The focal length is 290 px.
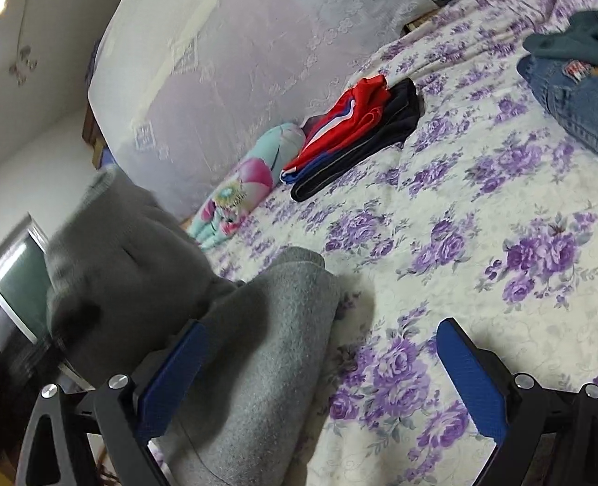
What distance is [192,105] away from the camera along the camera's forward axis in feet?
3.105

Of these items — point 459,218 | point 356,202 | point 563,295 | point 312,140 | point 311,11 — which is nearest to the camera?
point 563,295

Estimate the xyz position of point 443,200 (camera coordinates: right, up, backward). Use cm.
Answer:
(11.1, 3.3, -19.8)

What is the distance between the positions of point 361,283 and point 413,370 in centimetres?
9.1

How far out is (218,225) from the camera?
0.728 metres

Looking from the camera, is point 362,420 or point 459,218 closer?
point 362,420

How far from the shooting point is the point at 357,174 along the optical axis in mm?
377

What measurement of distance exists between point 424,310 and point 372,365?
0.136 ft

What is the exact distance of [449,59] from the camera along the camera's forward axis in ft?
1.332

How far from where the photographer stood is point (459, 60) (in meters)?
0.385

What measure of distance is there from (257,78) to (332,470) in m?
0.971

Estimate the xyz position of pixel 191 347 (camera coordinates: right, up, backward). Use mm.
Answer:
(-40, -39, -96)

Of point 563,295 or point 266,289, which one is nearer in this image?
point 563,295

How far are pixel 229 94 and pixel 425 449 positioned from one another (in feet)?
3.415

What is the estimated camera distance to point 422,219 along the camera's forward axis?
0.205 meters

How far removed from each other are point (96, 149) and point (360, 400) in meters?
2.170

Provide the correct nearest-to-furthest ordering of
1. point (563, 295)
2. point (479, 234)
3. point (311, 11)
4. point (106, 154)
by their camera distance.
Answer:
point (563, 295) < point (479, 234) < point (311, 11) < point (106, 154)

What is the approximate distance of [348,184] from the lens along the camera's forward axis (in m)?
0.377

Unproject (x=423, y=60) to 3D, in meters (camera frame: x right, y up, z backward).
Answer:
(0.246, 0.374, -0.455)

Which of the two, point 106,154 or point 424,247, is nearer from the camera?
point 424,247

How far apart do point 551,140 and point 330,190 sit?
315mm

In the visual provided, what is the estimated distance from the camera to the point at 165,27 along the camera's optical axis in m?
0.761

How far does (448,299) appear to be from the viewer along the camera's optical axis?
13.6cm
